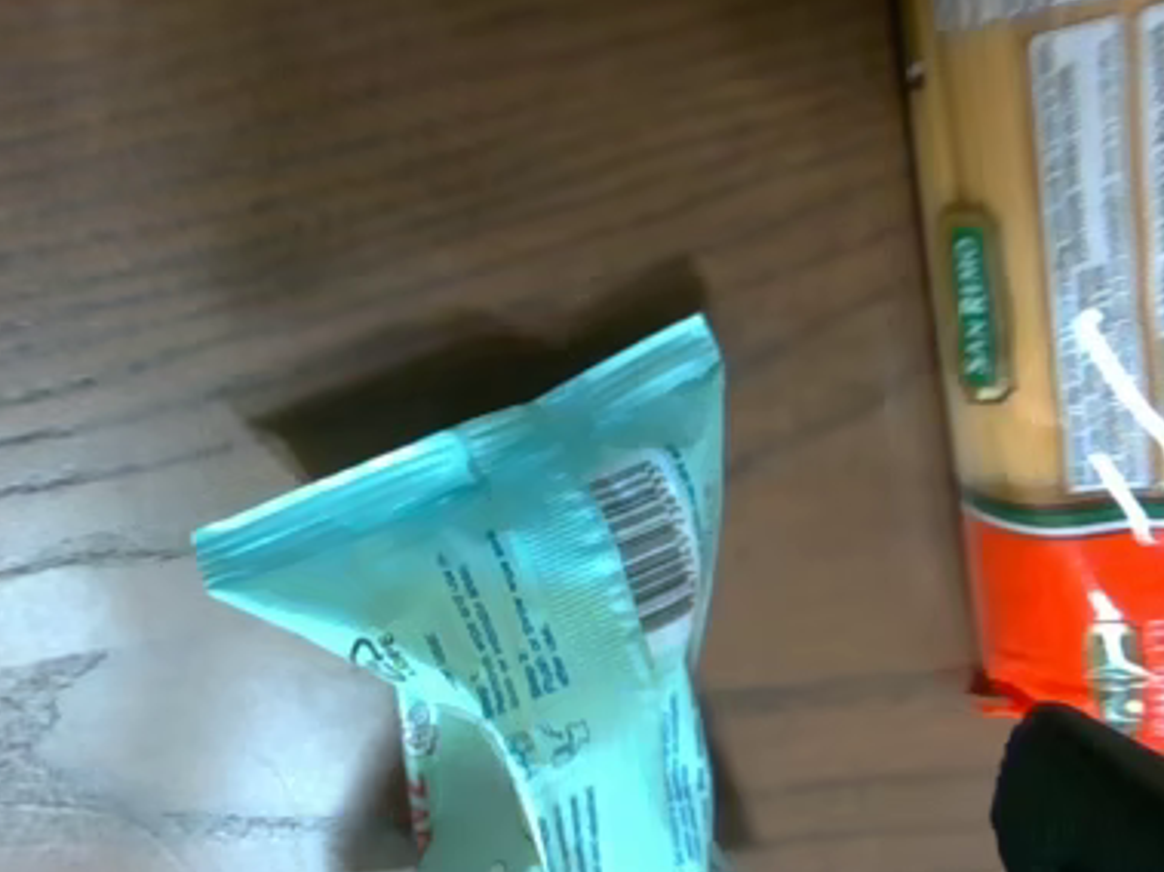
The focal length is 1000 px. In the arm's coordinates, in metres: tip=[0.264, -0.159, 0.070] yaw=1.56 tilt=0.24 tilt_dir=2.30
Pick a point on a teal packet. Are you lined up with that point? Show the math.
Teal packet: at (496, 560)
Spot straight below the gripper: (423, 599)
Error right in the image ≈ 0.011 m
Error up in the image ≈ 0.004 m
Image right, in the arm's axes = (cos(yaw), sin(yaw)) = (cos(1.56), sin(1.56)) = (0.011, 1.000)
Image up, in the arm's axes = (-sin(yaw), cos(yaw)) = (-1.000, 0.011)
Move = error right × image right + error up × image up = 0.011 × (0.011, 1.000) + 0.004 × (-1.000, 0.011) = (-0.004, 0.011) m
Goal = tip + move = (0.264, -0.159) + (-0.004, 0.011) = (0.260, -0.148) m
Distance to move = √((-0.004)² + 0.011²) = 0.012 m
Lined up (within 0.02 m)? 0.012 < 0.02, so yes
